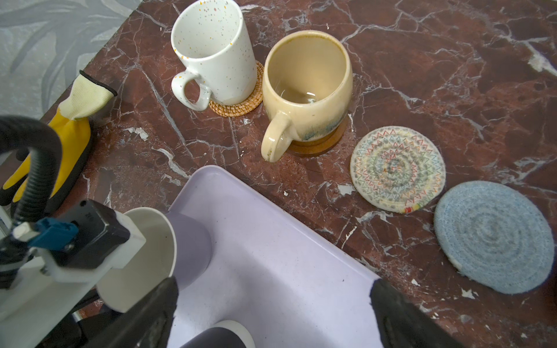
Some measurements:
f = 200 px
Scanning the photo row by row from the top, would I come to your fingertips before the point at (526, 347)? Yes.
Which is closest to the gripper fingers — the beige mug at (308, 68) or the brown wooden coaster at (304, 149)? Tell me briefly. The brown wooden coaster sits closer.
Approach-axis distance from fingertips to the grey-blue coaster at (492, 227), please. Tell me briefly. 10.6 centimeters more.
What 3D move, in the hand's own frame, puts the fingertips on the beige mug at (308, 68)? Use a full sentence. You'd move 4.3 centimeters to the right, 9.1 centimeters up and 20.9 centimeters forward.
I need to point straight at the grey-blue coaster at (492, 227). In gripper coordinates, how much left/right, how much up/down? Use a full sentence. The gripper should go 23.8 centimeters to the right and 5.4 centimeters down.
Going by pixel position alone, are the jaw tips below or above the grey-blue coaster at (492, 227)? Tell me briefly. The jaw tips appear below the grey-blue coaster at (492, 227) in the 2D image.
